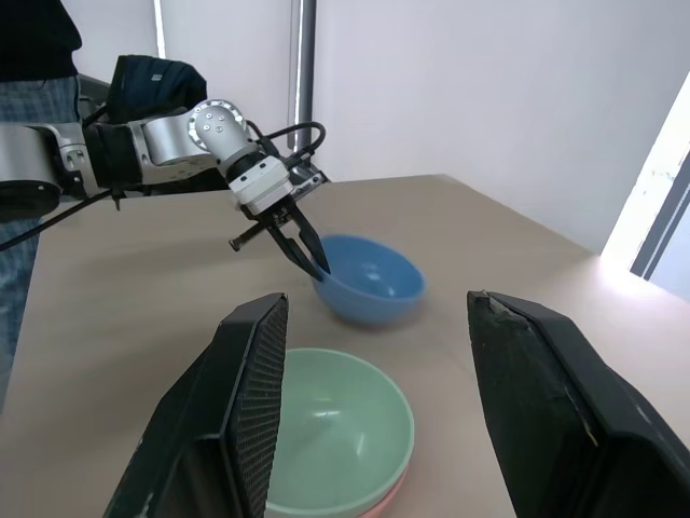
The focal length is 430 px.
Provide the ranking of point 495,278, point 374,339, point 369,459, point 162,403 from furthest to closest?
point 495,278
point 374,339
point 369,459
point 162,403

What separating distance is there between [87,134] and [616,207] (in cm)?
81.2

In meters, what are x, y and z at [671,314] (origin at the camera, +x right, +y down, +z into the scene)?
(0.451, 0.073, 0.567)

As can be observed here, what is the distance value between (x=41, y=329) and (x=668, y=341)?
0.70m

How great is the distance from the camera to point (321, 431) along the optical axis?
1.080 feet

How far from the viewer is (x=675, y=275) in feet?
2.27

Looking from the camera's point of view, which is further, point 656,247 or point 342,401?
point 656,247

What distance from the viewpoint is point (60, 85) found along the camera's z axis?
3.656 ft

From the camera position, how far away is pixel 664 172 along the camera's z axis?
0.69 m

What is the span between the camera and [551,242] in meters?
0.73

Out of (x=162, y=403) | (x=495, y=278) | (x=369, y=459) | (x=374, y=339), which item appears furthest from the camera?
(x=495, y=278)

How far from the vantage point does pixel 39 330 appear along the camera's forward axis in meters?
0.41

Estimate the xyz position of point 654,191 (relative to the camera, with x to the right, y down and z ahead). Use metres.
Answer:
(0.530, -0.116, 0.700)

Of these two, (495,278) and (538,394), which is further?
(495,278)

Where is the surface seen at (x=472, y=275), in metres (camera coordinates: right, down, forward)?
(0.185, 0.021, 0.584)

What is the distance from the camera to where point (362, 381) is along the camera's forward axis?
0.33 meters

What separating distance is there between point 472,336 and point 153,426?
7.2 centimetres

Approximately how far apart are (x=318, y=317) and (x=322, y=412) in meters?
0.14

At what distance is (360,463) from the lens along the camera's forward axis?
0.997ft

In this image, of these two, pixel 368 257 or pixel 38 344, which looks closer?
pixel 38 344

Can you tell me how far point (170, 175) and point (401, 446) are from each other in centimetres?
31.3

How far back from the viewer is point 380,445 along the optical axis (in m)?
0.30

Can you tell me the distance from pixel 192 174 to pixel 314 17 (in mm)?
1183
